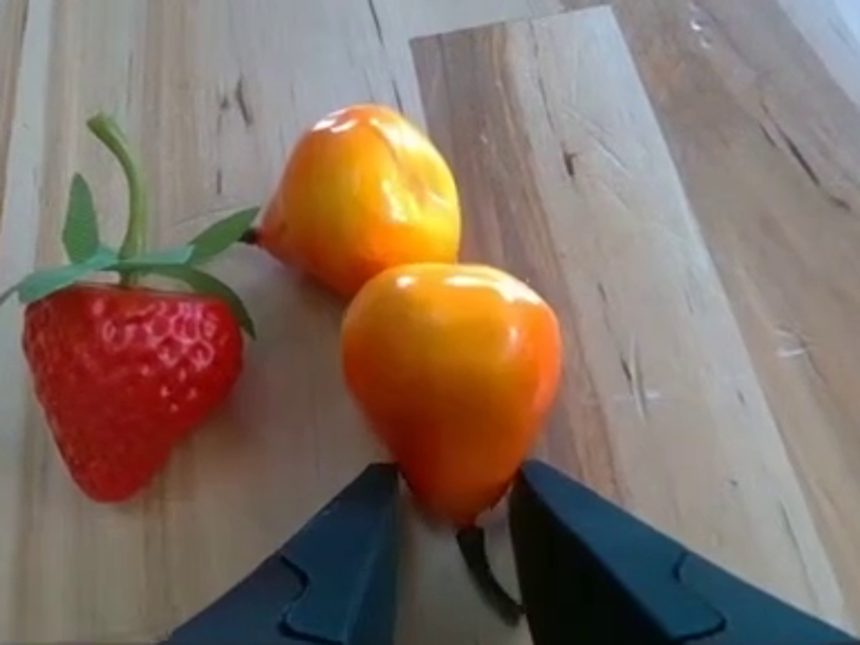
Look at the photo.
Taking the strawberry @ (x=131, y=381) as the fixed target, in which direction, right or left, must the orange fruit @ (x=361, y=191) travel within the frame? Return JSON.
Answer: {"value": "left"}
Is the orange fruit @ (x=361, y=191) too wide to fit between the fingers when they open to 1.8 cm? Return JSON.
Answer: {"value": true}
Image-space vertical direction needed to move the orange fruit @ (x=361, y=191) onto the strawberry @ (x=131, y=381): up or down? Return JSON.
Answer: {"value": "down"}
